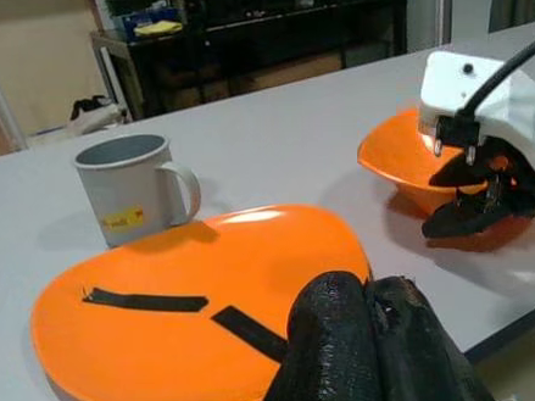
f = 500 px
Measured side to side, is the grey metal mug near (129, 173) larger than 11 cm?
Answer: no
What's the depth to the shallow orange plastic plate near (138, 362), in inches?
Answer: around 11.7 in
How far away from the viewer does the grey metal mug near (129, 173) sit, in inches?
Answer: around 15.2 in
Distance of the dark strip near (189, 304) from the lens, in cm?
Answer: around 34.7 cm
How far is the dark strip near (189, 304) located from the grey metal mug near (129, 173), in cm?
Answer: around 12.1 cm
